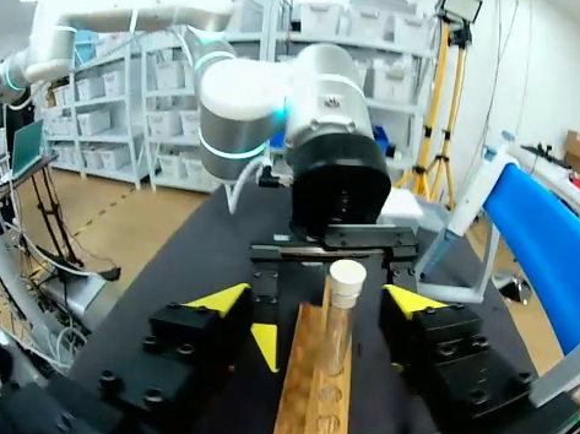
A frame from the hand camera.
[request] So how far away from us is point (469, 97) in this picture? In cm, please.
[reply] Depth: 176.3 cm.
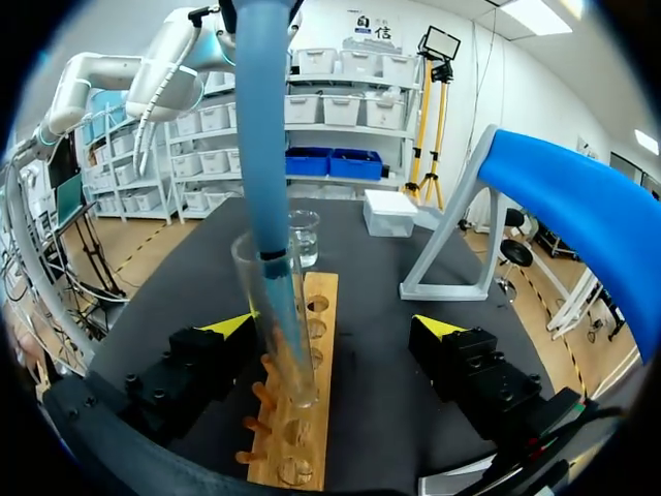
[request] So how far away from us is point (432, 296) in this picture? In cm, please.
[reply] Depth: 31.1 cm.
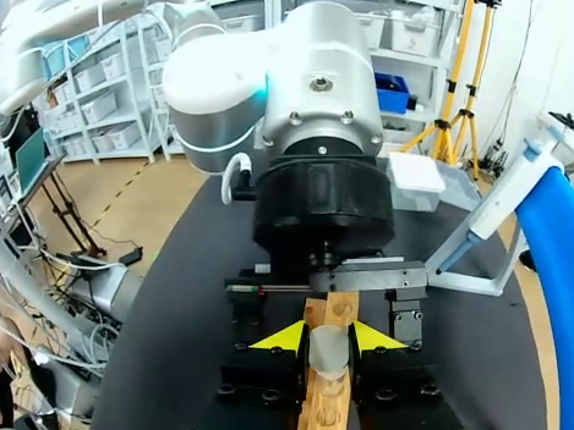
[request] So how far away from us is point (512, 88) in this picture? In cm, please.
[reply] Depth: 139.9 cm.
